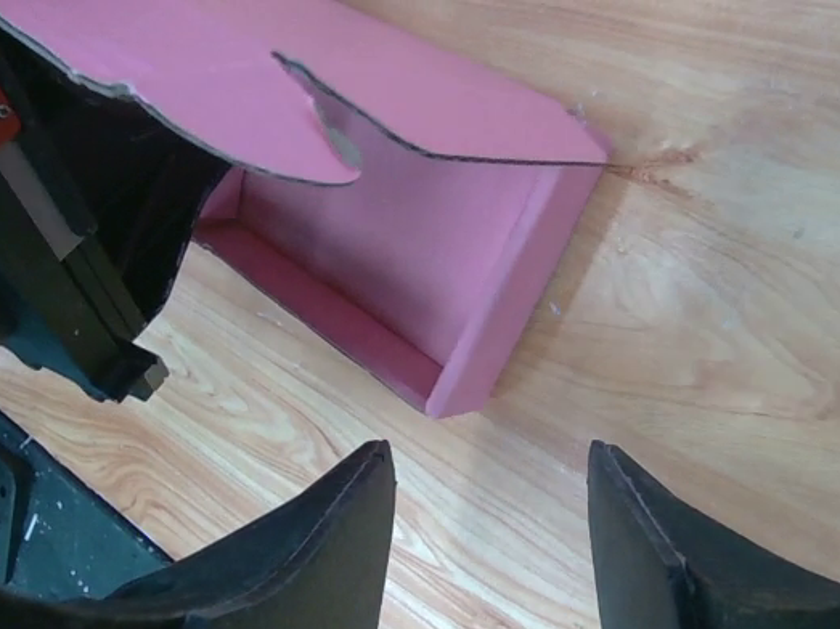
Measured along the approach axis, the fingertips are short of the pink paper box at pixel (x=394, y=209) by 9 cm.
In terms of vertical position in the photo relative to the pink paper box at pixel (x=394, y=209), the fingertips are further down.
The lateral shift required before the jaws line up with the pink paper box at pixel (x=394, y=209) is 2 cm left.
